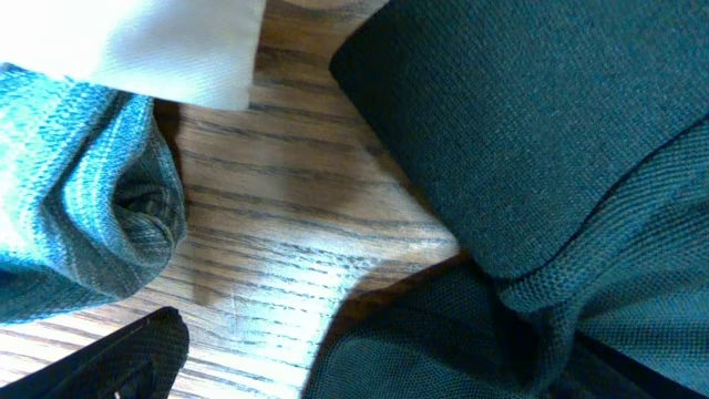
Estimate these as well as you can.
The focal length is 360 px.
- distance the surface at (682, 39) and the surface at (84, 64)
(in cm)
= 10.4
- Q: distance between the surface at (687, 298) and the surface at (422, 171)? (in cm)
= 6.9
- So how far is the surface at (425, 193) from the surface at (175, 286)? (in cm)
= 7.6
